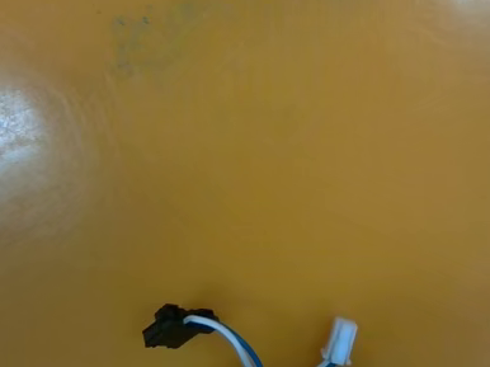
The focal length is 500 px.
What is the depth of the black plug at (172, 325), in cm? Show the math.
True span: about 1.3 cm
Endpoints: (149, 324), (213, 329)
Span in pixels = sqrt((213 - 149)^2 + (329 - 324)^2) = 64 px
Distance from the camera = focal length * true span / span in pixels = 500 * 1.3 / 64 = 10.2 cm
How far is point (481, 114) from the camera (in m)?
0.10
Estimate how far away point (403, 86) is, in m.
0.10
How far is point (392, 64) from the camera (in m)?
0.10
